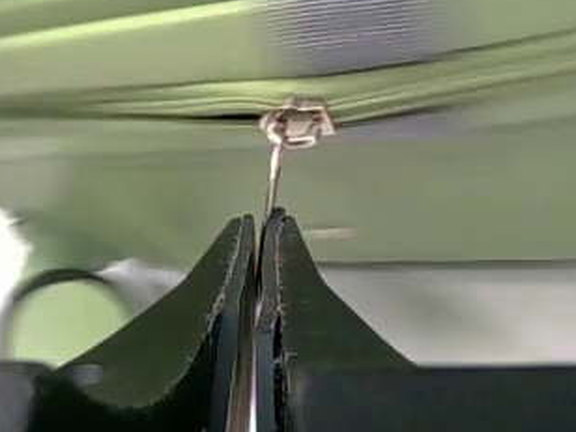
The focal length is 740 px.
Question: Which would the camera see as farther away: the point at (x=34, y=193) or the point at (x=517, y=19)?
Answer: The point at (x=34, y=193).

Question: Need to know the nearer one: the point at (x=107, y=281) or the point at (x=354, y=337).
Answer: The point at (x=354, y=337).

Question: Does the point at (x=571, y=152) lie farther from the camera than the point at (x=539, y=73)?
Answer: Yes.

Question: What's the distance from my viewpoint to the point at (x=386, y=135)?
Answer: 16.9 cm.

